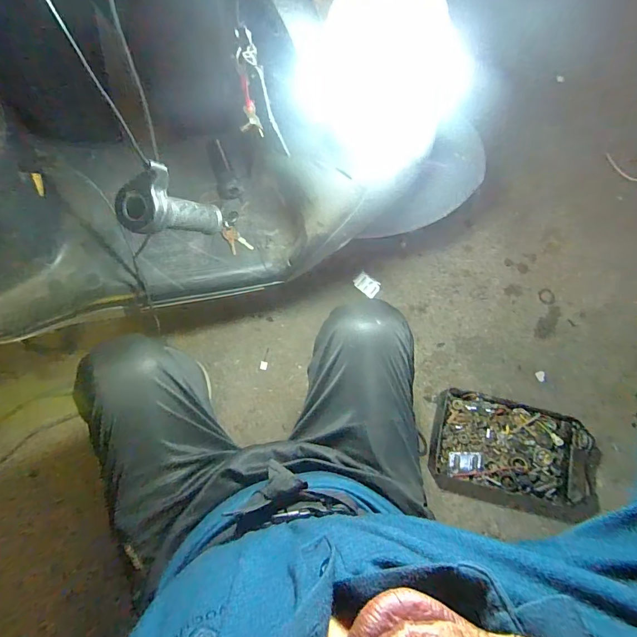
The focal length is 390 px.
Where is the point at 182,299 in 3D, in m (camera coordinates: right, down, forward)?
(-0.267, -0.037, 0.761)

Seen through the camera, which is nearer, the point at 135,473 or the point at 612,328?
the point at 135,473

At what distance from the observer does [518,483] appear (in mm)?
910

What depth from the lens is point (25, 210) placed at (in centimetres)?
61.9

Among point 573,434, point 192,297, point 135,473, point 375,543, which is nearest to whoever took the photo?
point 375,543

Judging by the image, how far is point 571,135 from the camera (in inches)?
40.29

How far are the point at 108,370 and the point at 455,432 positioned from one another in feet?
2.556

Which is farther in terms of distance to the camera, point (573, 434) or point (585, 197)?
point (585, 197)

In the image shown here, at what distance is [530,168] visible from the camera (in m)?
1.094

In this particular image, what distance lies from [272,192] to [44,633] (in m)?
1.076

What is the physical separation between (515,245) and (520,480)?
24.72 inches

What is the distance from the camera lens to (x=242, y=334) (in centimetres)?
103.6

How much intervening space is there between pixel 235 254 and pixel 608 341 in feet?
3.089

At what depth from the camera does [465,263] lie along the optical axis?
108.8cm

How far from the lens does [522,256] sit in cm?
110.2

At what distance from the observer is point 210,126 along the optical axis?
0.750m

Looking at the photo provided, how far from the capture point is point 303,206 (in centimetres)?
63.0

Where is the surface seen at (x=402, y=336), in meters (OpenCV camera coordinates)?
(0.126, 0.026, 0.581)

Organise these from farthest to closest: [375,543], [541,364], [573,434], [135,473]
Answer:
[541,364] > [573,434] > [135,473] > [375,543]

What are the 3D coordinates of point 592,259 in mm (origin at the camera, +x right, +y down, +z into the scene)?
(735, -157, 1035)

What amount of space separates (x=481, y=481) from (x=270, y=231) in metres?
0.752

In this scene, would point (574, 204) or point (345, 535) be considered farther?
point (574, 204)

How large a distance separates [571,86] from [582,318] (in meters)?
0.614
